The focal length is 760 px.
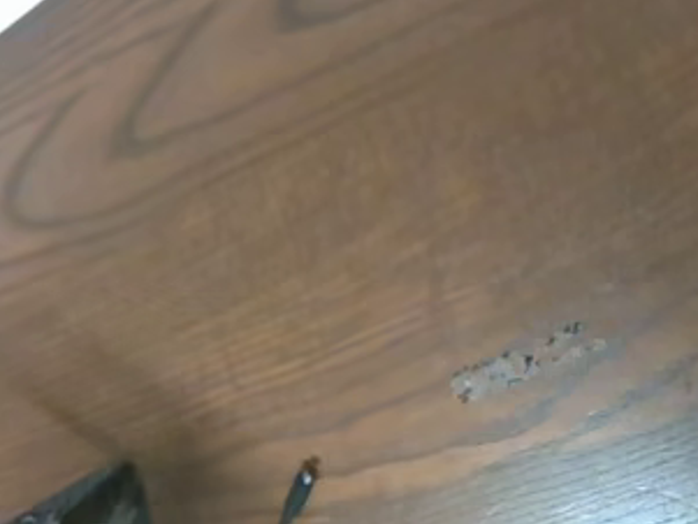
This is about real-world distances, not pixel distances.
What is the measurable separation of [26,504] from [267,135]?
314mm

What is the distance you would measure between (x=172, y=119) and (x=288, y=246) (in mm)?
105

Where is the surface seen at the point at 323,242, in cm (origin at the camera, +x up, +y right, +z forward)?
(1.1, -1.2, 40.7)

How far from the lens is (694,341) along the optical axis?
31.3 centimetres

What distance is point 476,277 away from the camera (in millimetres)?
364

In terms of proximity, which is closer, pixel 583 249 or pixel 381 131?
pixel 583 249

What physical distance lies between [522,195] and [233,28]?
188mm

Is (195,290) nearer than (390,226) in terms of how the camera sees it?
No

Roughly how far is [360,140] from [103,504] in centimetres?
31.5

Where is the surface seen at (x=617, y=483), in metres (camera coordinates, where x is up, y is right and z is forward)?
(-0.103, 0.125, 0.337)

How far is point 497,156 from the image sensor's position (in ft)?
1.157

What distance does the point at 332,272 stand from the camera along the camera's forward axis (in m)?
0.406

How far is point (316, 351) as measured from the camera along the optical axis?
0.416m

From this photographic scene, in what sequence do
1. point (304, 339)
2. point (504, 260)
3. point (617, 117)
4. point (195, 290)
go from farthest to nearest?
point (195, 290), point (304, 339), point (504, 260), point (617, 117)

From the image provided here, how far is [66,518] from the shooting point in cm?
8.2

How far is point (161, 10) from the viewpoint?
1.466 feet

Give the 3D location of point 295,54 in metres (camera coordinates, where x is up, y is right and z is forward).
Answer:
(0.110, -0.027, 0.405)

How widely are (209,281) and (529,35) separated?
0.742 ft

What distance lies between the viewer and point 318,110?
400mm

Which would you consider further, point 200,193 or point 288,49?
point 200,193

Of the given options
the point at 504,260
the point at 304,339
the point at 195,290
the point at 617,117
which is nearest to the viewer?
the point at 617,117

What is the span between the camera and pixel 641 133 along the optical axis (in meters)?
0.317

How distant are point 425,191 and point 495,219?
0.128ft
